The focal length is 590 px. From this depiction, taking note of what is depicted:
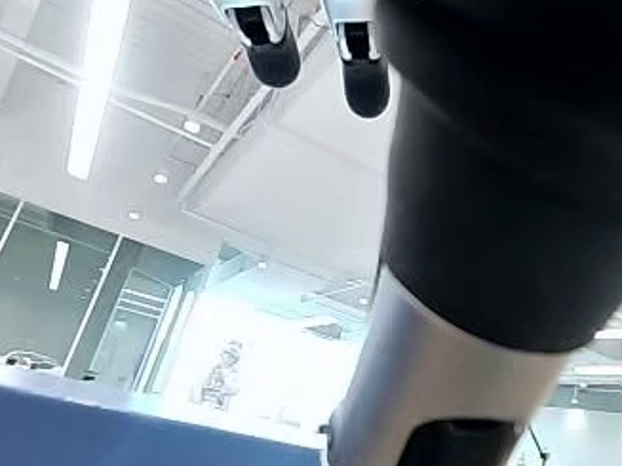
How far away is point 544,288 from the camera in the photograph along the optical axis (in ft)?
0.213

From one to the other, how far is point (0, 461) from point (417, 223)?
0.094m

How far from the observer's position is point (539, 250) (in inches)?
2.49

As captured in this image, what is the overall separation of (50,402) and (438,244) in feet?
0.303

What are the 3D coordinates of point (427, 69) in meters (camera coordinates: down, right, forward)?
(-0.017, 0.012, 0.060)

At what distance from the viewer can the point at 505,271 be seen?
65mm

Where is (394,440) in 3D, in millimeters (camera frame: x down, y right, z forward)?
(28, 11, 78)

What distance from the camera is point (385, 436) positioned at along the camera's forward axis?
7.9 cm

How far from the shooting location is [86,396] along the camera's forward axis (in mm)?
139

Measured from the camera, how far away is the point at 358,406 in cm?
8.4

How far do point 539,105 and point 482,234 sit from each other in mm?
16

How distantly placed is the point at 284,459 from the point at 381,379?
72mm

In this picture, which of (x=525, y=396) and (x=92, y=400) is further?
(x=92, y=400)

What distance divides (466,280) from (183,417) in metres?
0.091

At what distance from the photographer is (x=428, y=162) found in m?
0.067

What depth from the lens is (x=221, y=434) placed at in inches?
5.37

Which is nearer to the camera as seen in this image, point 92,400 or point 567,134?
point 567,134

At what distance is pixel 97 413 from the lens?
0.425 feet

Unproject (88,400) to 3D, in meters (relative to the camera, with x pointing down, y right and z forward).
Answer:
(0.035, -0.045, 0.133)

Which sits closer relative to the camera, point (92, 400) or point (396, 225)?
point (396, 225)

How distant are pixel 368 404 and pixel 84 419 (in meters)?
0.072
